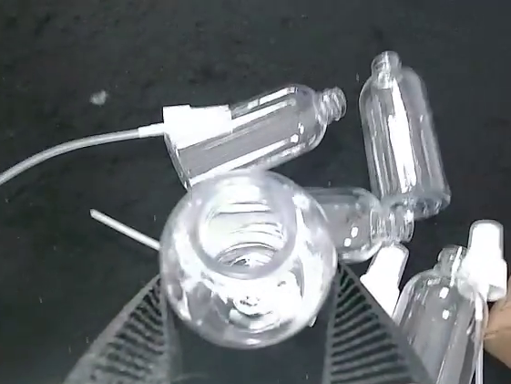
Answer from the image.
- farther target (the long tube located at (153, 129), the bottle located at (403, 159)): the long tube
- the bottle located at (403, 159) - width: 1.6 inches
